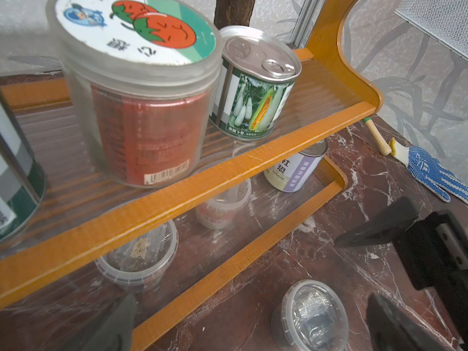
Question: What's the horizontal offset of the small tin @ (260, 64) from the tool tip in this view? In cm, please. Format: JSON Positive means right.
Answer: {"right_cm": 1}

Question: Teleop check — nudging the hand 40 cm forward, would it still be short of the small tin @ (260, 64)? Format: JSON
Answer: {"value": false}

